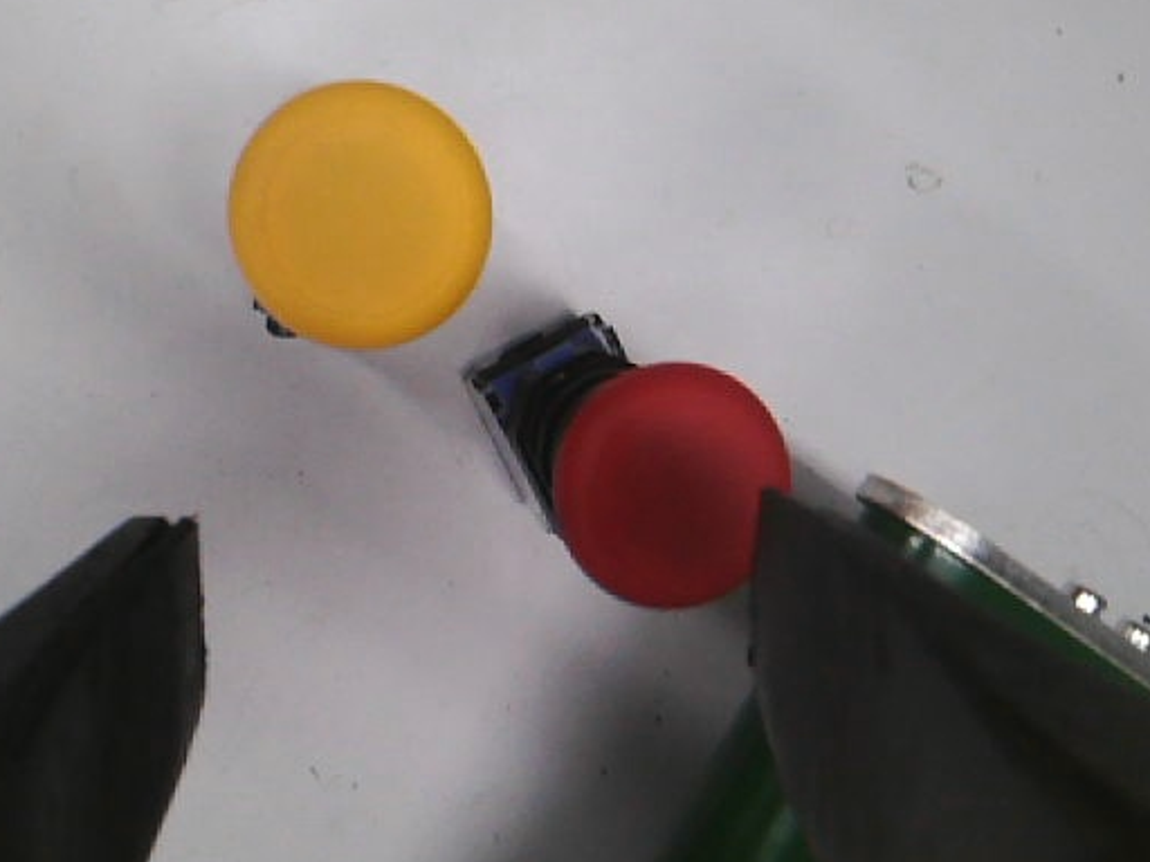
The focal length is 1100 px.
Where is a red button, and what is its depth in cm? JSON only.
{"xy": [670, 452], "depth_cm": 17.1}
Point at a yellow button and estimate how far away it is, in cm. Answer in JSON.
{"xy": [362, 212], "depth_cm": 16.0}
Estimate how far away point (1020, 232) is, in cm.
26.5
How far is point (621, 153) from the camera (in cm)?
24.5
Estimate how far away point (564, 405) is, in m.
0.199
